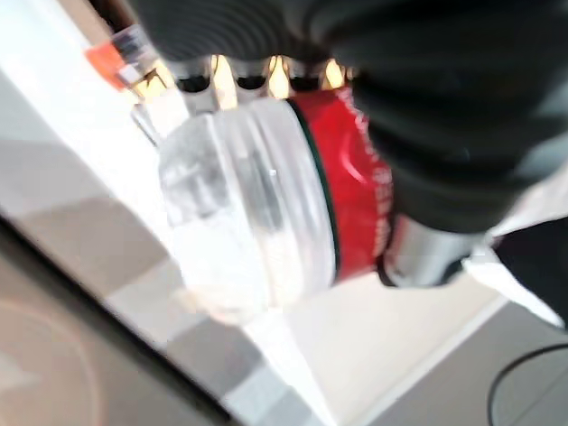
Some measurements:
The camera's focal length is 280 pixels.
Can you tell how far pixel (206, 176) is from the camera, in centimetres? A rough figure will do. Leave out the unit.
8
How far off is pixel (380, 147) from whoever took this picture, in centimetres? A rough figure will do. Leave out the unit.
7
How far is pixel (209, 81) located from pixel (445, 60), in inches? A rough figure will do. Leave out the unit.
4
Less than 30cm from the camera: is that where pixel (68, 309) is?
Yep.
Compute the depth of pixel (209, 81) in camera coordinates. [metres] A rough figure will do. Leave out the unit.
0.13
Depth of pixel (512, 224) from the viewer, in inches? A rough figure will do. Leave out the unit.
5
